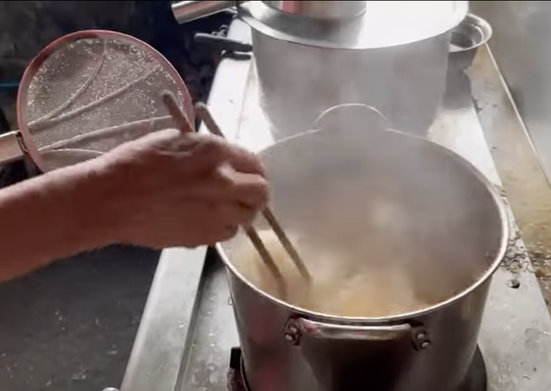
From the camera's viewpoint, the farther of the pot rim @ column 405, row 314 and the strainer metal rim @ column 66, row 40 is the strainer metal rim.
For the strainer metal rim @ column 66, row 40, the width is 19 cm.
